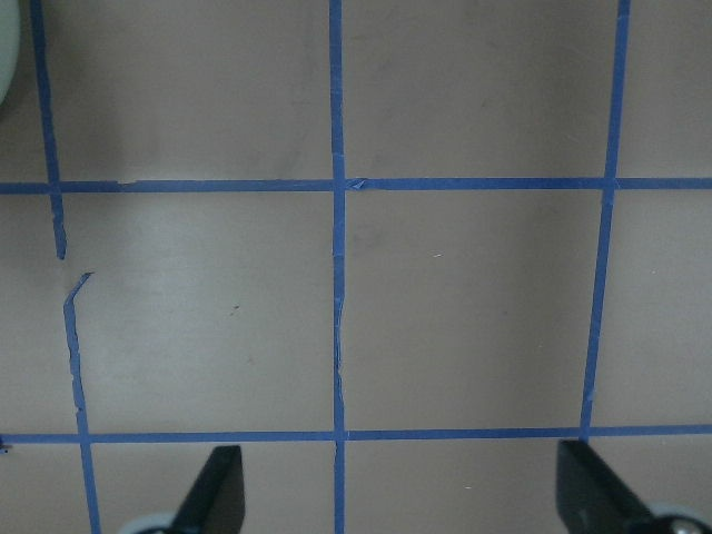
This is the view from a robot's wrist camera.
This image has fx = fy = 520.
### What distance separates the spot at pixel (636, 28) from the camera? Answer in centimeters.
42.4

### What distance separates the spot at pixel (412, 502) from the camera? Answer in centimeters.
51.6

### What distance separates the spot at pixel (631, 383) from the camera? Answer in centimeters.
49.4

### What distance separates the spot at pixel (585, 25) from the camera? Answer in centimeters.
42.3

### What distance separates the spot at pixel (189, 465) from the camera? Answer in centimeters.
50.2

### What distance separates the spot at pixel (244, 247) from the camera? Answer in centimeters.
45.8

